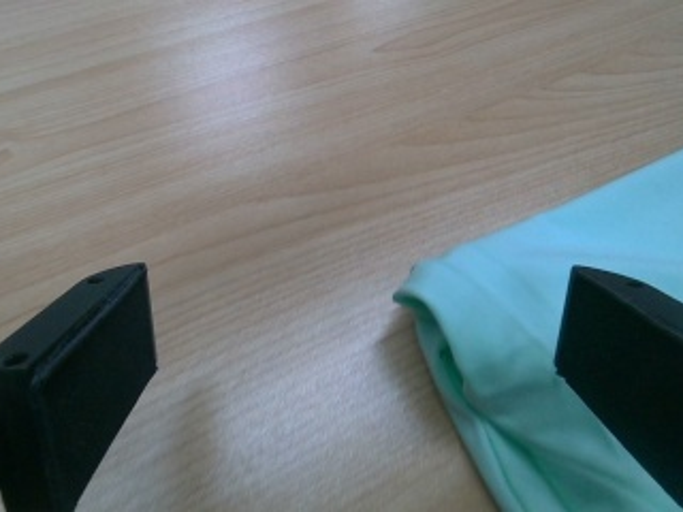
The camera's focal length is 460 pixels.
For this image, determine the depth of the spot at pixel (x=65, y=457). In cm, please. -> 6.1 centimetres.
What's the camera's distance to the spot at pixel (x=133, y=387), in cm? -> 8.0 centimetres.
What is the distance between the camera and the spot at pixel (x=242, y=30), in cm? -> 21.0 centimetres.
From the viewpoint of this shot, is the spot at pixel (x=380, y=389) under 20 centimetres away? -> Yes.
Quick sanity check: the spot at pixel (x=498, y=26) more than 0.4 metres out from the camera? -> No.
